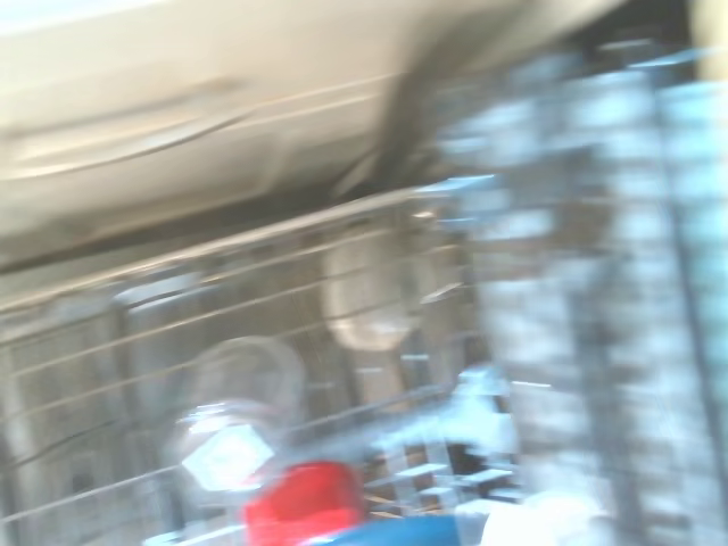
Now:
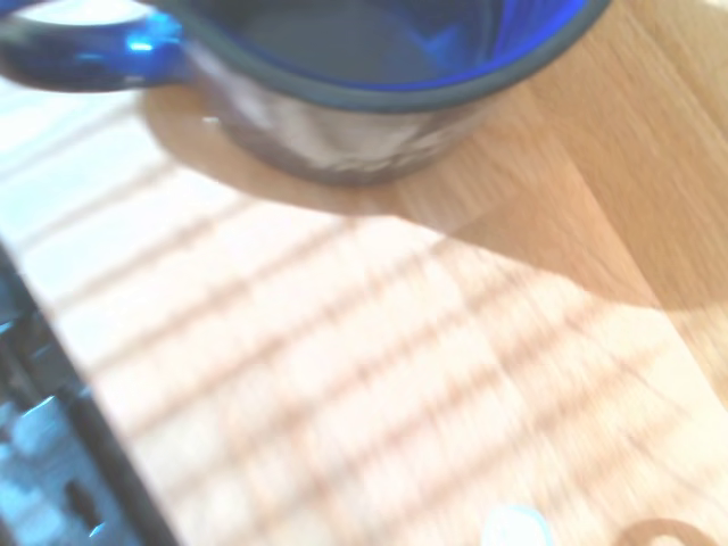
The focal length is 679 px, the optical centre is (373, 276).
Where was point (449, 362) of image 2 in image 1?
out of view
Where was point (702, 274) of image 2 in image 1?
out of view
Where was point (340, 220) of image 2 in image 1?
out of view
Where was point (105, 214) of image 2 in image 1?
out of view
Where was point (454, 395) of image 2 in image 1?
out of view
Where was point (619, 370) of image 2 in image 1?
out of view
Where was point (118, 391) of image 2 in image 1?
out of view
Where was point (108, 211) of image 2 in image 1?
out of view
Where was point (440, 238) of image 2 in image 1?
out of view
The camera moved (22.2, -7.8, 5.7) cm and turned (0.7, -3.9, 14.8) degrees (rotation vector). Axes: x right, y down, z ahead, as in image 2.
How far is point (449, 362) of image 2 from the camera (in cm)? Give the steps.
In image 1: out of view, so can't triangulate
Depth ≈ 20.2 cm
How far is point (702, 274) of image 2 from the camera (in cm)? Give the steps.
In image 1: out of view, so can't triangulate
Depth ≈ 21.4 cm
